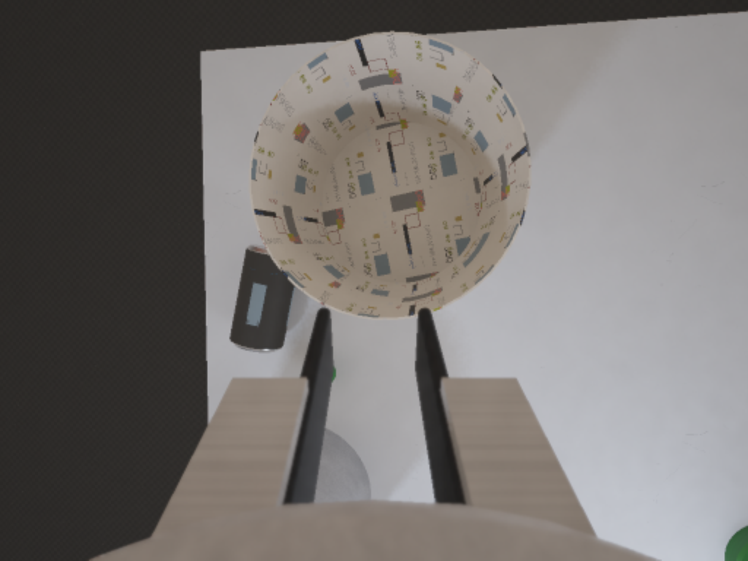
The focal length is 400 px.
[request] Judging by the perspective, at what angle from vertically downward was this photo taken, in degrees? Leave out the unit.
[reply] 9
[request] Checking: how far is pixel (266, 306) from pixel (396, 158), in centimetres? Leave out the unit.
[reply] 24
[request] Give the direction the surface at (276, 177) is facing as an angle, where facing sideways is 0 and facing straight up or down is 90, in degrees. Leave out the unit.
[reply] 7
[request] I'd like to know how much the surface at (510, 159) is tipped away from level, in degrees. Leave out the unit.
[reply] 83
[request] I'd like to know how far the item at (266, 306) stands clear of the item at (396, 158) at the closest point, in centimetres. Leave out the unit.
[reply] 3
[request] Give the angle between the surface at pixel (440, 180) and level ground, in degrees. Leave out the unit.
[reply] 0
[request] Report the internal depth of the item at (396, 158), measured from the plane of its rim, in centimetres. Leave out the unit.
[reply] 16
